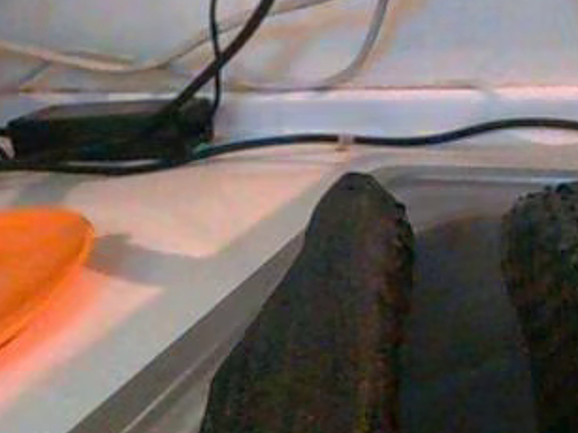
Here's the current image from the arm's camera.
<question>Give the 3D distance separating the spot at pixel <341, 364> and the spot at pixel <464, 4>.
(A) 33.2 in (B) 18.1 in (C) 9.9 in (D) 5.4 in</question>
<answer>(B)</answer>
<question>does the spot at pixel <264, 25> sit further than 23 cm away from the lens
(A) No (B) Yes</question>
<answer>(B)</answer>
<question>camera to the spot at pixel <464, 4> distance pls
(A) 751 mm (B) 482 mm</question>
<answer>(B)</answer>
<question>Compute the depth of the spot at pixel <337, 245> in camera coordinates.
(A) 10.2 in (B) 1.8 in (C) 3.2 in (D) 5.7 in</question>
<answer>(C)</answer>
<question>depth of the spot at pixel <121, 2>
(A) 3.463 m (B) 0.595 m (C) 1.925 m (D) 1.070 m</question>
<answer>(B)</answer>
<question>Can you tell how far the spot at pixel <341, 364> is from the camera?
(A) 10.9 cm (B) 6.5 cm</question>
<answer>(B)</answer>
